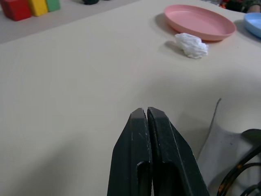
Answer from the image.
Q: Before I go further, how long is the crumpled white tissue at (192, 45) in mm? Return JSON.
A: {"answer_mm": 68}
Q: How much distance separates the camera from the crumpled white tissue at (192, 45) in mm? Return JSON.
A: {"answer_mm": 313}
Q: Would the crumpled white tissue at (192, 45) make it through a 20 millimeters-wide passage? Return JSON.
A: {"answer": false}
